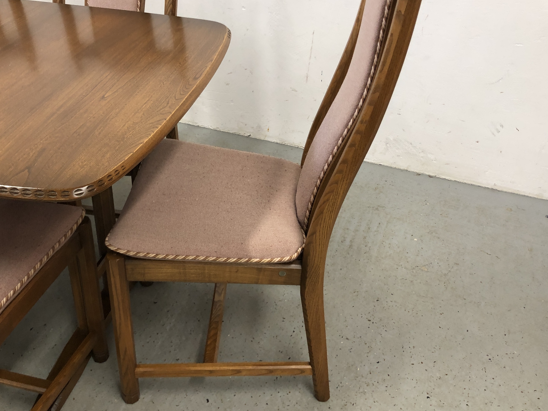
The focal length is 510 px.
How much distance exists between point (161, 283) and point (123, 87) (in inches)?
29.5

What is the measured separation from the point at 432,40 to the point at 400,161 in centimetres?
53

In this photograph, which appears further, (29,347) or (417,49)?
(417,49)

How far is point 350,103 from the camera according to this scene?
0.90 meters

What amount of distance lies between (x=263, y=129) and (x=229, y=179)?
1.16m

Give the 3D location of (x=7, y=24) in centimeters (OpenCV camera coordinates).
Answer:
(-70, -48, 129)

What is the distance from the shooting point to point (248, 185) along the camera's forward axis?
120cm

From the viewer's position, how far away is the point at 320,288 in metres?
1.10

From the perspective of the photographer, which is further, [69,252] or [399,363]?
[399,363]

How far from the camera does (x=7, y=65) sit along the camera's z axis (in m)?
1.09

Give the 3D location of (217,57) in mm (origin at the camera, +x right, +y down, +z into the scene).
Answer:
(-138, -356, 1215)

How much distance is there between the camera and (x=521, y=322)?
5.22 feet

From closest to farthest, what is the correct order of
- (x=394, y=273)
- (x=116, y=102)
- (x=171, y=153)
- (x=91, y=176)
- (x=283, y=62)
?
1. (x=91, y=176)
2. (x=116, y=102)
3. (x=171, y=153)
4. (x=394, y=273)
5. (x=283, y=62)

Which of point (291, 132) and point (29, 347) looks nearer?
point (29, 347)

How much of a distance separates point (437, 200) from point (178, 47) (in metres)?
1.28

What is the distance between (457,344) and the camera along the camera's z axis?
1.50 metres

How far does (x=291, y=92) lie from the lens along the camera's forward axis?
2.20 meters

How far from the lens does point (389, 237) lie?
186cm

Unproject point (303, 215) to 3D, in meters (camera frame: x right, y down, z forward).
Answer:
(0.06, 0.02, 1.07)

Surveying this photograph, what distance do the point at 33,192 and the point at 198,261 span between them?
39cm

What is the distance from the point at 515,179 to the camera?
2169mm

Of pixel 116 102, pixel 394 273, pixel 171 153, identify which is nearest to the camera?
pixel 116 102

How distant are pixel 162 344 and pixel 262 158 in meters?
0.59
